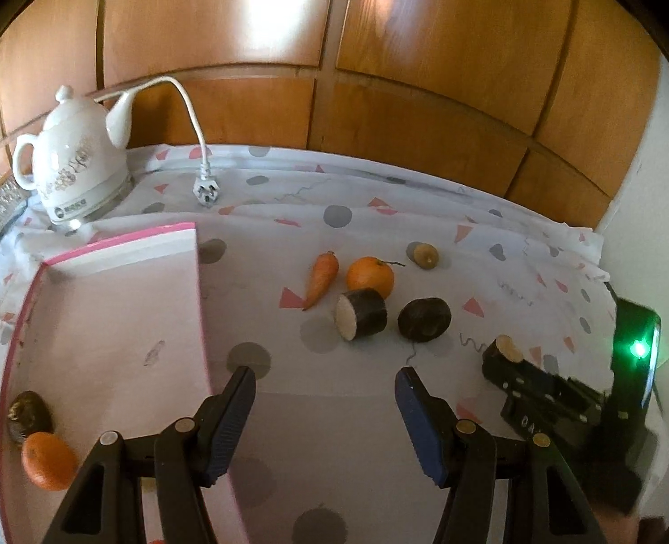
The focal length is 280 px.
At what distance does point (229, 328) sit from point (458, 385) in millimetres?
182

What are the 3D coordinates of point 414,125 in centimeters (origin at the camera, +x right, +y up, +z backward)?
(12.6, 23.3, -37.7)

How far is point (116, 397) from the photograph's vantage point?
4.94 inches

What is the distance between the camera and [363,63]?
309 mm

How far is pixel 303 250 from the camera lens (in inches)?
10.19

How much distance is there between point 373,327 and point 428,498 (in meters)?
0.13

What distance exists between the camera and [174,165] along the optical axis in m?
0.34

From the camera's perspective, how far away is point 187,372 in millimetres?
153

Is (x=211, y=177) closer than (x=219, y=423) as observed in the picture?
No

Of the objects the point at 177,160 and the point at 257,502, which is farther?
the point at 177,160

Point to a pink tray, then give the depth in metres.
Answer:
[116,308], 0.173 metres

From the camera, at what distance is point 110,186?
0.26 meters

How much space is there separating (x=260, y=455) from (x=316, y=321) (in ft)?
0.35

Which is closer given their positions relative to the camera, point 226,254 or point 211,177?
point 226,254

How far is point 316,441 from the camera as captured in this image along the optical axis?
14.2 centimetres

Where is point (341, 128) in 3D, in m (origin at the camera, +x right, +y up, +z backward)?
(0.013, 0.221, -0.382)

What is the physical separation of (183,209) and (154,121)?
0.21 m

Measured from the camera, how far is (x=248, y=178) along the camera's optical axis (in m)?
0.35
